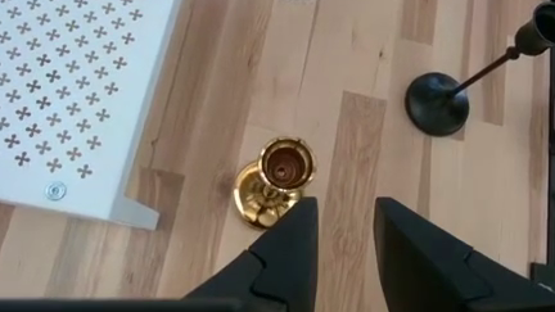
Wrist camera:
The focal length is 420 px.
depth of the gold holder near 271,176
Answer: 24.1cm.
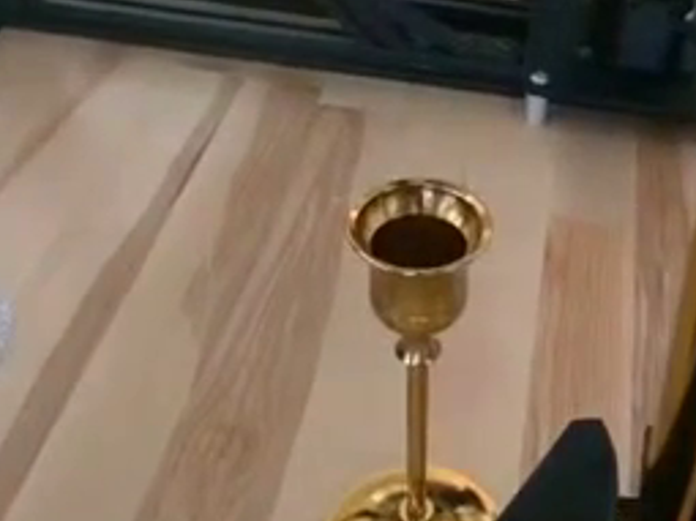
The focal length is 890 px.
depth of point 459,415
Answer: 35.7cm.
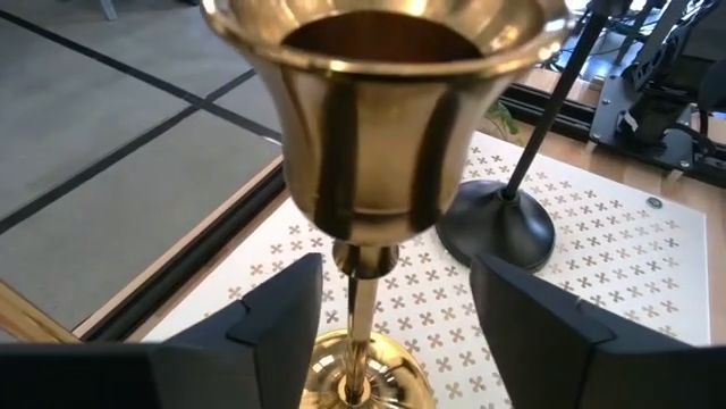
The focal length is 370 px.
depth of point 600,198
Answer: 24.1cm.
